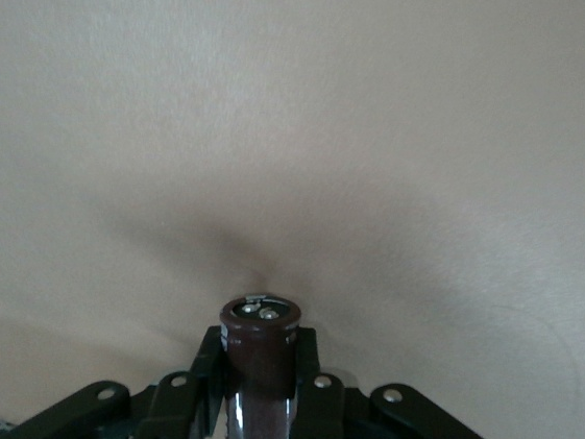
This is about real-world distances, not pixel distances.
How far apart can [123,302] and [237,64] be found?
10.8cm

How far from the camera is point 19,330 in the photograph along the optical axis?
6.63 inches

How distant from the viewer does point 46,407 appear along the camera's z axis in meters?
0.17

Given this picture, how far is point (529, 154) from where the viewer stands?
0.545 ft

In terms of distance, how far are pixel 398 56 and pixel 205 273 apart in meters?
0.12

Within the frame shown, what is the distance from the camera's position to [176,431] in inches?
3.54

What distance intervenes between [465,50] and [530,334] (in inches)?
4.88

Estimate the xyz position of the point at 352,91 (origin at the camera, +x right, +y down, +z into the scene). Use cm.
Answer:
(2.4, -5.1, 15.9)

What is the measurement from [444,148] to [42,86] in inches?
6.36

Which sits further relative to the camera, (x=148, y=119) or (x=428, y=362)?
(x=428, y=362)

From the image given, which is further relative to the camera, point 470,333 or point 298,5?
point 470,333

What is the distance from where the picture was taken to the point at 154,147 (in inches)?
6.27

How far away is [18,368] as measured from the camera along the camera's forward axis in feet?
0.56

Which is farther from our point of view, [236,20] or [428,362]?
[428,362]

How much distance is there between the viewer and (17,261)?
164 millimetres

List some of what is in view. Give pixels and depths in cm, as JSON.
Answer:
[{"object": "dark brown electrolytic capacitor", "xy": [260, 323], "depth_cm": 13.5}]

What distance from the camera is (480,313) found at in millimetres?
176

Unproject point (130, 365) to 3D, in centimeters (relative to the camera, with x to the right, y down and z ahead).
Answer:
(-7.0, 6.3, 17.3)
